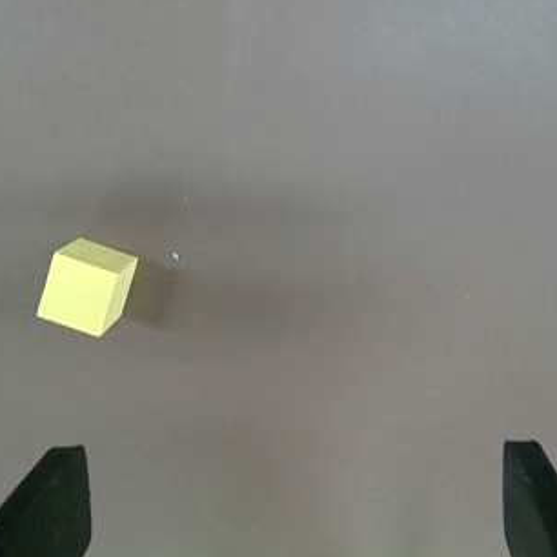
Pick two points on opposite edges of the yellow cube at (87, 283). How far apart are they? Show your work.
Actual size: about 8.2 cm
Endpoints: (73, 329), (101, 244)
Apparent size = sqrt((101 - 73)^2 + (329 - 244)^2) = 89 px
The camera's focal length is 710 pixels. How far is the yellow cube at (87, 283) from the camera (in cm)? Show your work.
Distance = focal length * actual size / apparent size = 710 * 8.2 / 89 = 65.4 cm
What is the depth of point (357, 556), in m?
0.72
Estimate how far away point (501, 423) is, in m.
0.69
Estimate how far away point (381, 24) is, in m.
0.63
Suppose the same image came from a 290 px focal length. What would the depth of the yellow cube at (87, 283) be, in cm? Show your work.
Distance = focal length * actual size / apparent size = 290 * 8.2 / 89 = 26.7 cm
